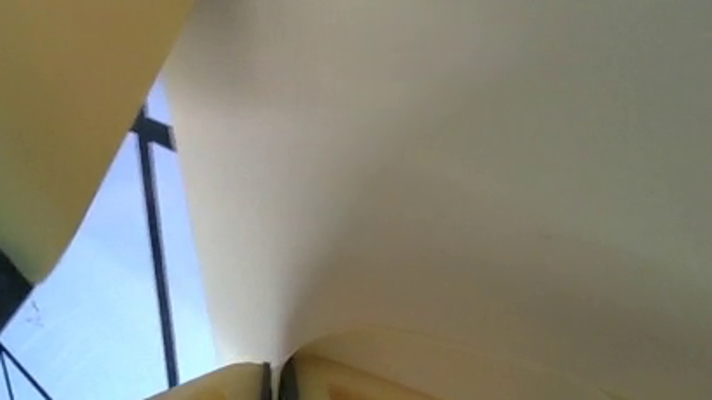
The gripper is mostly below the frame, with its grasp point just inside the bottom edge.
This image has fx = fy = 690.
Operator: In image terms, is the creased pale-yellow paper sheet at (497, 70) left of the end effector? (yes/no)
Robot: no
